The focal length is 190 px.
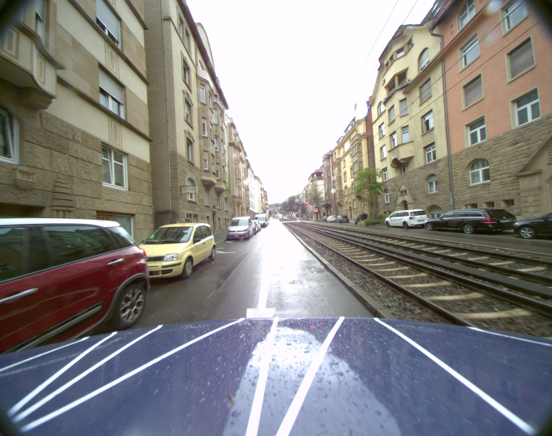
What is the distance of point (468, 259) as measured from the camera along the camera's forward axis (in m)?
6.79

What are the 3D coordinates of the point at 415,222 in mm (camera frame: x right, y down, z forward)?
(11655, 185, 16334)

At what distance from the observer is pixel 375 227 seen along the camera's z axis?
2250cm

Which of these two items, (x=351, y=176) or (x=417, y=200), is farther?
(x=351, y=176)

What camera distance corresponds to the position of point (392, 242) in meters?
11.3

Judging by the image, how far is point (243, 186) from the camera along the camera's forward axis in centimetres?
4135

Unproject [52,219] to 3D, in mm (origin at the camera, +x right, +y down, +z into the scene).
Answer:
(-6803, -32, 5866)

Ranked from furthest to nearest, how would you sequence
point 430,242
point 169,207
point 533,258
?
point 169,207
point 430,242
point 533,258

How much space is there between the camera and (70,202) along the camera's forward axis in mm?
6431

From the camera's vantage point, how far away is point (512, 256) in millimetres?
6233

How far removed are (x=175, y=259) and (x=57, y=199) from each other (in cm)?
463

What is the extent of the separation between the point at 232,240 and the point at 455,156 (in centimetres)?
2090

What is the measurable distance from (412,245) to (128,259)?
37.6 feet

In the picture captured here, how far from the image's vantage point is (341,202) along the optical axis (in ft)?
153

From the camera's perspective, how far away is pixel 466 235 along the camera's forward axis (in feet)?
38.5

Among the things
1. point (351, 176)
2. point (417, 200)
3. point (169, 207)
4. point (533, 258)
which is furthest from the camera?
point (351, 176)

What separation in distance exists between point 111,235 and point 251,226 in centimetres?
1352

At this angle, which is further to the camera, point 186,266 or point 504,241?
point 504,241

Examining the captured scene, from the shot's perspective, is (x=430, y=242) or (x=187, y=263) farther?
(x=430, y=242)

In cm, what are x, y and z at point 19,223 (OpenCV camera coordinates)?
(-730, 9, 549)

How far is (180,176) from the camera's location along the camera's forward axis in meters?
14.1

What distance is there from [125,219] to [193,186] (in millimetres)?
8191

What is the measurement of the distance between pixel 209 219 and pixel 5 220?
1386cm
